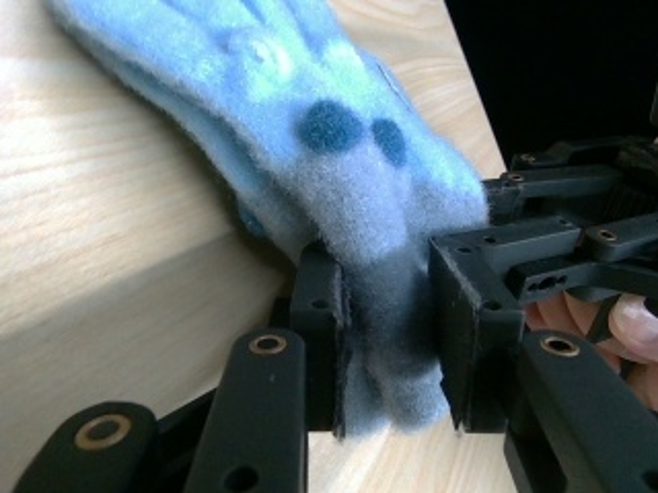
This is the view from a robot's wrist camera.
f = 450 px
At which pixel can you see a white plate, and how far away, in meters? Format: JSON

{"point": null, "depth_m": null}

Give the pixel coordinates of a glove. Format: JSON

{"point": [323, 132]}

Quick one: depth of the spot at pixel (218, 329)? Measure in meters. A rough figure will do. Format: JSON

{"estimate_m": 0.10}

